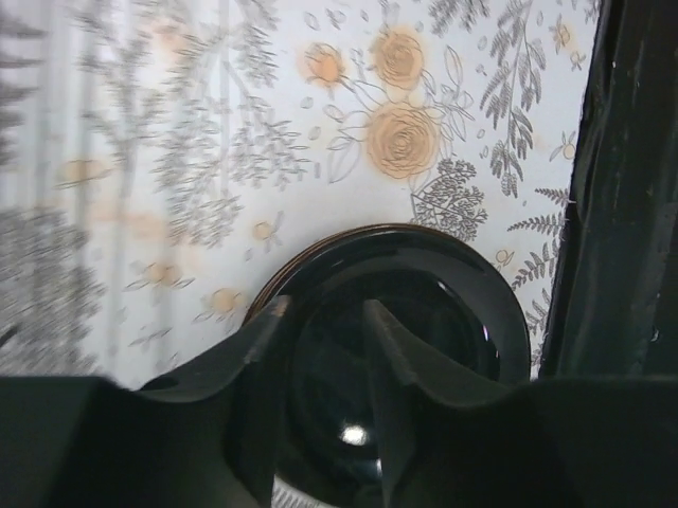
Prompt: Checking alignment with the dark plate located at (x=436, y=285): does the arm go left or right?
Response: Confirmed: right.

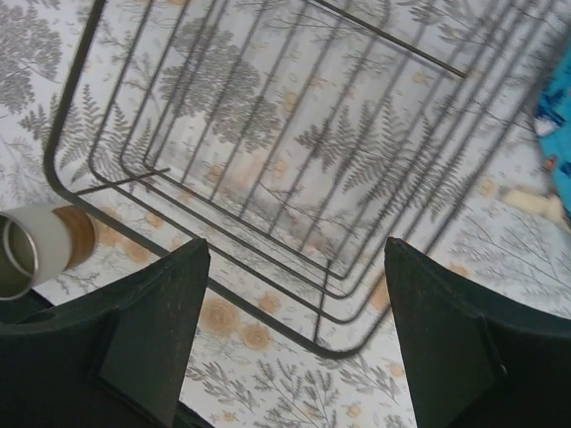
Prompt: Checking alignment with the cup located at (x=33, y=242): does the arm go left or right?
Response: Confirmed: left.

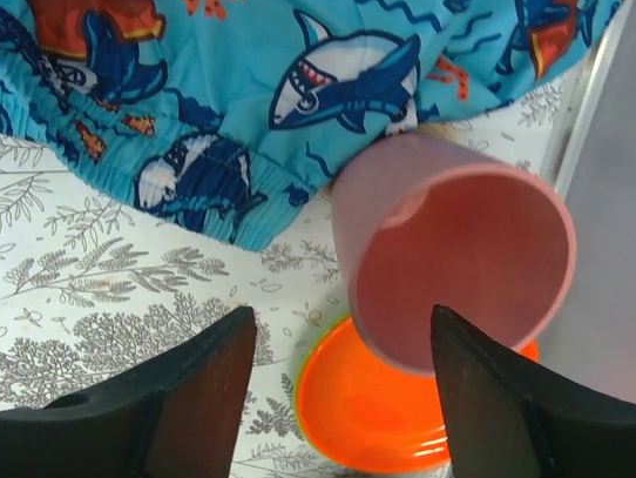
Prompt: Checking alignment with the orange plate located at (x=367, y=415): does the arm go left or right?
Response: Confirmed: right.

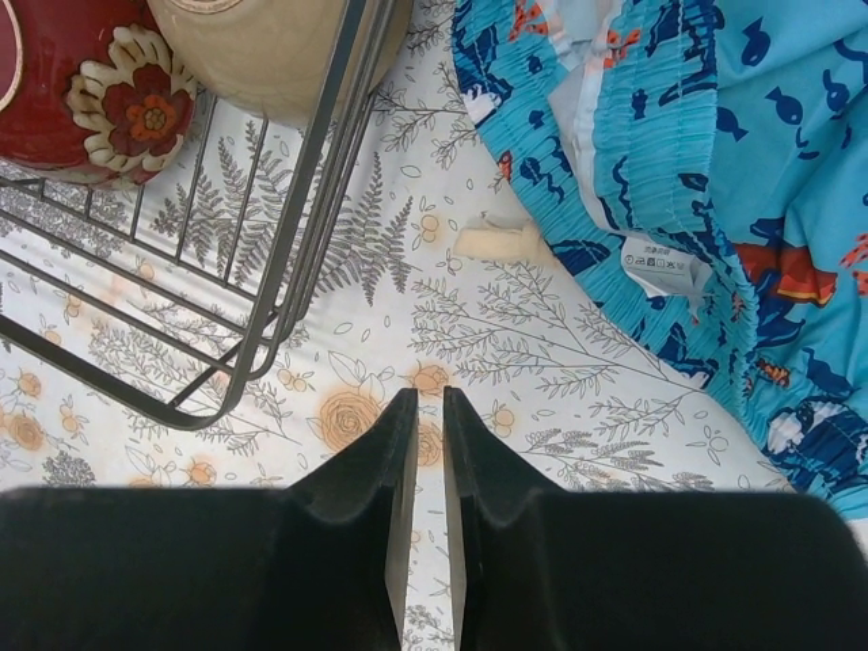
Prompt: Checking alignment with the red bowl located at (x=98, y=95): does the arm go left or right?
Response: Confirmed: left.

